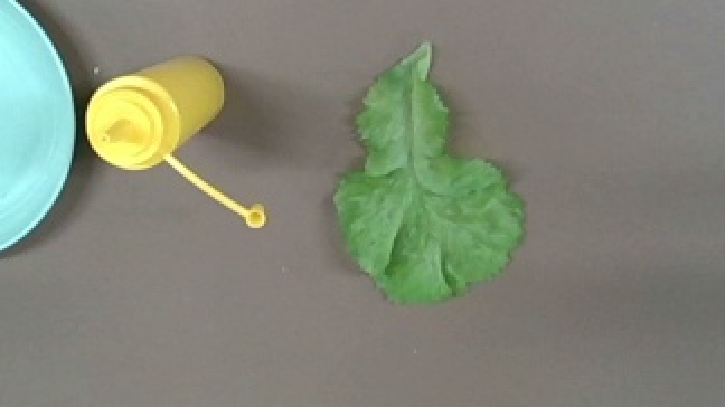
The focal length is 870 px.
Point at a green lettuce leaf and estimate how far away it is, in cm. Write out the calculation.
Pixel: (430, 220)
Edges: (365, 106), (468, 284)
Span in the image = √((468 − 365)² + (284 − 106)²) = 206 px
Real span ≈ 13.8 cm
Depth = focal length × real span / span in the image = 870 × 13.8 / 206 = 58.3 cm
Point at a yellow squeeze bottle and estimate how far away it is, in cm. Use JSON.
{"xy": [148, 110], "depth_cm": 41.8}
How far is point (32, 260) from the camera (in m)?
0.589
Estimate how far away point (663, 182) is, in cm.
56.7
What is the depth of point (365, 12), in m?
0.554
